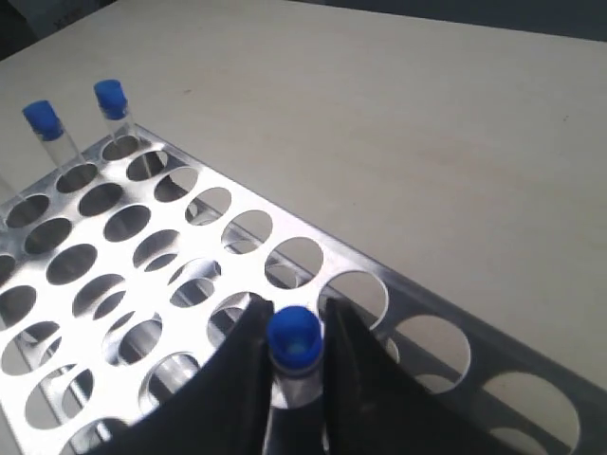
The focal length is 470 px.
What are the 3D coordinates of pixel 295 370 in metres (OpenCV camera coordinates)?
(-0.002, 0.036, 0.105)

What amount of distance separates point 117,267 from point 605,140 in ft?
0.91

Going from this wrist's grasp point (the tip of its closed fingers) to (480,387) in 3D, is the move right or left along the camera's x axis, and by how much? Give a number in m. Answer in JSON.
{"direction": "right", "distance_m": 0.044}

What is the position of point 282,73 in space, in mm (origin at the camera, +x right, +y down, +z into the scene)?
(-19, -128, 446)

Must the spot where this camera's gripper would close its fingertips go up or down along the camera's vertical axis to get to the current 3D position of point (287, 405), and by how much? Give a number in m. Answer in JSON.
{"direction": "down", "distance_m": 0.020}

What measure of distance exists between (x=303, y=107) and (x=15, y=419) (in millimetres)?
303

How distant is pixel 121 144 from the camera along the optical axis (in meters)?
0.24

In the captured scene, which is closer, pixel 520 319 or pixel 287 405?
pixel 287 405

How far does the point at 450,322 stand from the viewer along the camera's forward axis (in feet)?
0.41

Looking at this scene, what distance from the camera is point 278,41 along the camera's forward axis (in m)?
0.50

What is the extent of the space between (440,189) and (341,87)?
155 mm

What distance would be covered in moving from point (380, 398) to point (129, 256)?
5.33 inches

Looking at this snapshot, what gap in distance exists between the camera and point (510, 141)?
30.0 cm

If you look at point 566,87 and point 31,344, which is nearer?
point 31,344

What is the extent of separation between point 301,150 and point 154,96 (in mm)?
211

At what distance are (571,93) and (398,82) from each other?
0.12 meters

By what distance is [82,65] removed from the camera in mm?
600

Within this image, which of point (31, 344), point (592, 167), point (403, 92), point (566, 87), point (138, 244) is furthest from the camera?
point (403, 92)

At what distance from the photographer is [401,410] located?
70mm

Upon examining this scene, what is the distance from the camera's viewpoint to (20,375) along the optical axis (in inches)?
6.02

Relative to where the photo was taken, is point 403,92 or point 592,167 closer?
point 592,167

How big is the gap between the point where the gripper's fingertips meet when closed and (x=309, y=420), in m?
0.02

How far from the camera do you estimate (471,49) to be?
0.39 m

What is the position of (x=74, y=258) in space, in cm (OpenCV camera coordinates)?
(-9.4, 2.1, 19.4)

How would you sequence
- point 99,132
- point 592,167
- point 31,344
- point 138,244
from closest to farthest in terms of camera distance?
point 31,344, point 138,244, point 592,167, point 99,132

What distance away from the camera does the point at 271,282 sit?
0.16 metres

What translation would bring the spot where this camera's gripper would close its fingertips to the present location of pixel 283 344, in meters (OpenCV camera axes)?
(-0.004, -0.002, -0.018)
